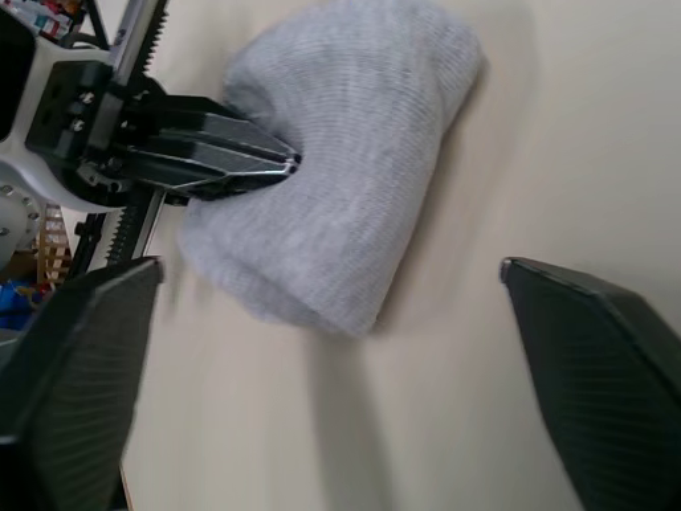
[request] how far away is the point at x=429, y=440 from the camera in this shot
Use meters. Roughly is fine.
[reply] 0.13 meters
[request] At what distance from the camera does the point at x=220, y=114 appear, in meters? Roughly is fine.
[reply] 0.17 meters
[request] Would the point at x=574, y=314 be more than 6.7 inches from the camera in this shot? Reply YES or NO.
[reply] NO
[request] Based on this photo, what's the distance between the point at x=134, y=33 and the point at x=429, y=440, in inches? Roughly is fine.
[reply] 7 inches
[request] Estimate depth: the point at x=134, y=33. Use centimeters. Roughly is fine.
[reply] 18 centimeters
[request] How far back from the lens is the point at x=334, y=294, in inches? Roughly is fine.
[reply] 5 inches
